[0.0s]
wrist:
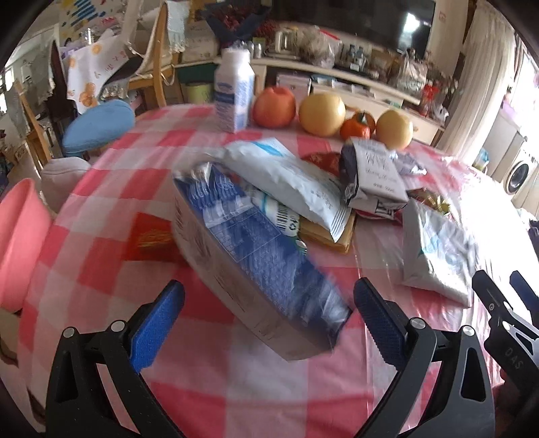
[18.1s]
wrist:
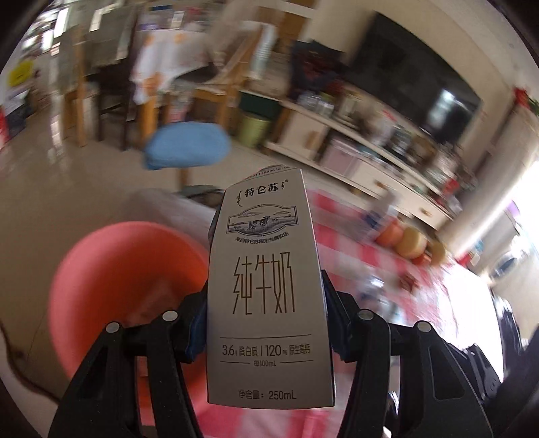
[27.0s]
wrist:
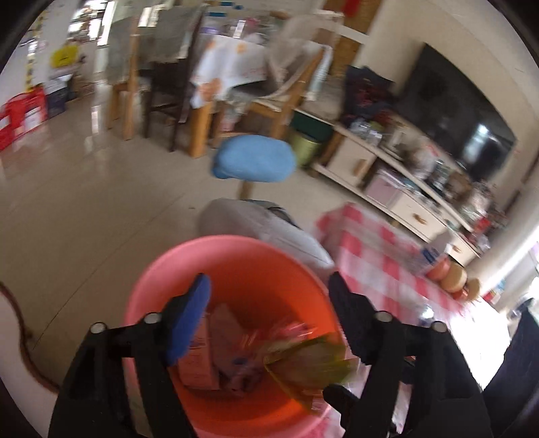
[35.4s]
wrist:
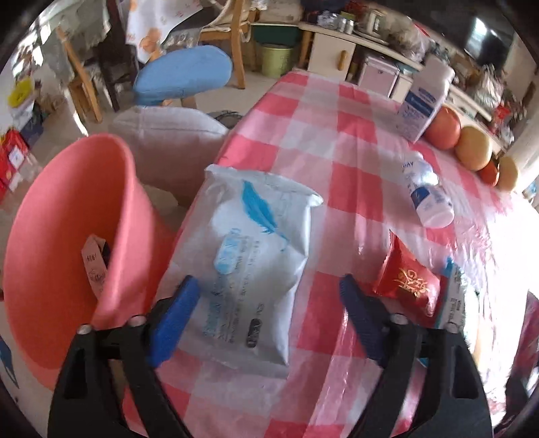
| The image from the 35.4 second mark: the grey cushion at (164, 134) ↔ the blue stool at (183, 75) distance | 0.312 meters |
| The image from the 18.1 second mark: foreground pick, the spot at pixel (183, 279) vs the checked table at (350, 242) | the spot at pixel (183, 279) |
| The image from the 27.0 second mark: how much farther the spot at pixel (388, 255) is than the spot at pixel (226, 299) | 0.129 meters |
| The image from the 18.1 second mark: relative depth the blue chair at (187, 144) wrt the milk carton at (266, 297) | 0.413 meters |
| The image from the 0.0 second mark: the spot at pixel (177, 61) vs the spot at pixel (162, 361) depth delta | 0.915 meters |
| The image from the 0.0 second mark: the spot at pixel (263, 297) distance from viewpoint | 0.090 meters |
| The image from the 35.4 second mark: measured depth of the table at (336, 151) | 0.202 meters |
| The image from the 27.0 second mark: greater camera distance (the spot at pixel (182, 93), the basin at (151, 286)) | the spot at pixel (182, 93) |
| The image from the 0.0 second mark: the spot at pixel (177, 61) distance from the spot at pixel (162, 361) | 1.657 meters |
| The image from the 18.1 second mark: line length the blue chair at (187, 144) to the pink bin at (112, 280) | 0.409 meters |
